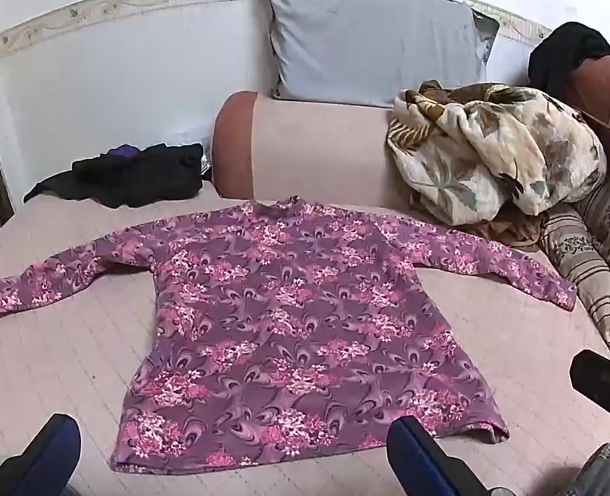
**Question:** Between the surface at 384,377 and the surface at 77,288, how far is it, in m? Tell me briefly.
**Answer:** approx 0.475 metres

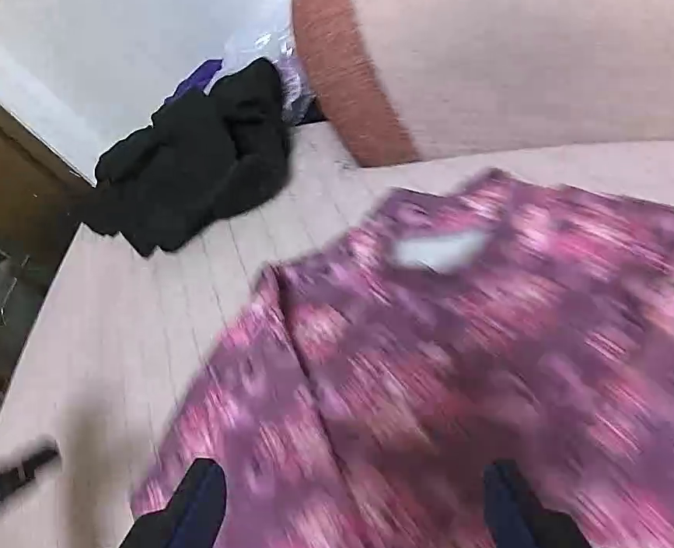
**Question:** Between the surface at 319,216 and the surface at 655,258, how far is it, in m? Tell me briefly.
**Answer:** approx 0.303 metres

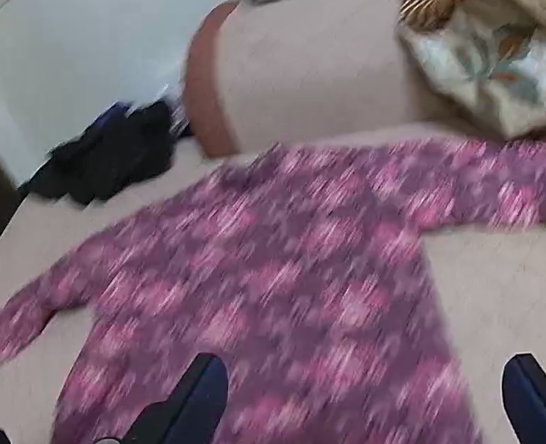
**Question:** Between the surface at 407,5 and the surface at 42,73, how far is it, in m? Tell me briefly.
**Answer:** approx 1.044 metres

